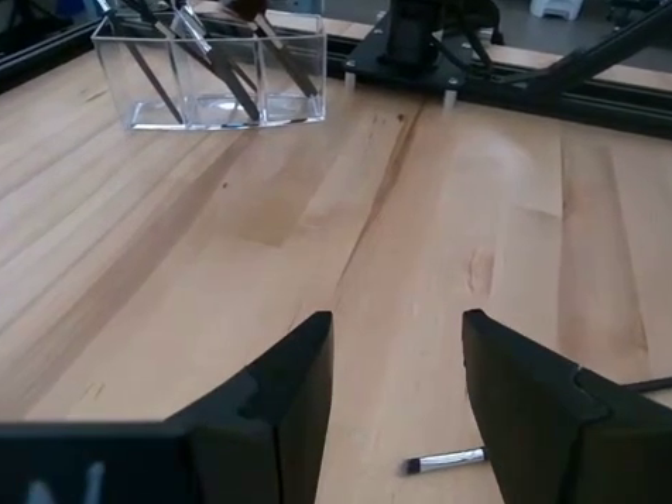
[request] Measure how far the spot at x=630, y=115 and the spot at x=623, y=91 are from each other. (Unit: m) Return JSON.
[reply] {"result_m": 0.042}
[request] Judging from the image, how far is the spot at x=315, y=421 from the spot at x=78, y=356, in m? Return JSON.
[reply] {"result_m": 0.211}
[request] i need the depth for the spot at x=510, y=325
(Unit: m) Return JSON.
[reply] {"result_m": 0.266}
[request] Can you tell how far the spot at x=78, y=356 is from the camera, in m? Return JSON.
[reply] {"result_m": 0.247}
[request] Judge whether the spot at x=350, y=192 lies more than 0.16 m away from the camera. Return JSON.
[reply] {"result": true}
[request] Tell me the distance between the camera and the spot at x=630, y=115. (Unit: m) Return JSON.
[reply] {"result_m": 0.430}
[request] Figure out whether the spot at x=425, y=23 or the spot at x=315, y=421 is nearer the camera. Return JSON.
[reply] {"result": "spot at x=315, y=421"}
[request] I'm wondering how far the spot at x=425, y=23 is from the spot at x=510, y=325. (Unit: m) Return JSON.
[reply] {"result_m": 0.325}
